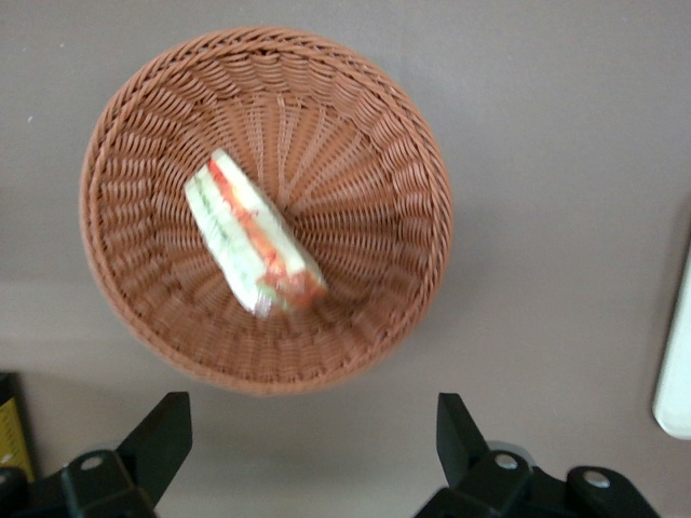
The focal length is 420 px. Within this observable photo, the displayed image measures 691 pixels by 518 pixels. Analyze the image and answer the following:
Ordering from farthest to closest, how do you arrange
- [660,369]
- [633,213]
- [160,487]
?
[660,369] > [633,213] > [160,487]

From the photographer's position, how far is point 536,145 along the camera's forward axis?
363 mm

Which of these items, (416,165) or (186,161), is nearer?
(416,165)

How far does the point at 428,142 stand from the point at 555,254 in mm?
174

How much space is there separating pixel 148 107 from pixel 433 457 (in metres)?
0.44

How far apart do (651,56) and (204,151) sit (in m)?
0.38

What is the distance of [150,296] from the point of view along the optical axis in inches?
14.44

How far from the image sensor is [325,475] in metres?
0.47

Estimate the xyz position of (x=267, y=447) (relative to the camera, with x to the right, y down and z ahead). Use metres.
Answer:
(-0.089, 0.199, 0.455)

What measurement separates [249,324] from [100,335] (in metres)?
0.16

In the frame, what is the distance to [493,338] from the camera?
41.7cm

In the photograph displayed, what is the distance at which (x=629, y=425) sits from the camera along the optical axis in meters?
0.45

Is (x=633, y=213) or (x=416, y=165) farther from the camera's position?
(x=633, y=213)

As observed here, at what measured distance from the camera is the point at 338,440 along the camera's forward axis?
45.2 cm

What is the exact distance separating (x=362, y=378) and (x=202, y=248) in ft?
0.67

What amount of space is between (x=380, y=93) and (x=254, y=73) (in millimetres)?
101

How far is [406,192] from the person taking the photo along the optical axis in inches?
13.94

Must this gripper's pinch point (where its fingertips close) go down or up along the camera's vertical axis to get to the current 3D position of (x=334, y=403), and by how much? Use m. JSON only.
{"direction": "down", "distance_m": 0.093}

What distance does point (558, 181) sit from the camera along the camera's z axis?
0.37m

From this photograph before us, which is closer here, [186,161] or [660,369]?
[186,161]

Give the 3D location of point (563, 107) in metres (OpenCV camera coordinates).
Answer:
(0.183, -0.134, 0.354)

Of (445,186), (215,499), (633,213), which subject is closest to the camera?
(445,186)

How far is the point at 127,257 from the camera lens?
0.35 meters

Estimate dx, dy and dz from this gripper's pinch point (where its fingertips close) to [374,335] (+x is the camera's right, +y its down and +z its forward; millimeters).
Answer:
(35, 10, 206)

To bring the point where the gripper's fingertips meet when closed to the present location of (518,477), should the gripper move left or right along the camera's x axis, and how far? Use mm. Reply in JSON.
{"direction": "right", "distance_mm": 52}

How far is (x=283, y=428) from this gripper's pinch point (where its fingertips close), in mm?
316

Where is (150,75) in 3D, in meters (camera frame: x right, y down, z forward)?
(-0.143, -0.137, 0.300)
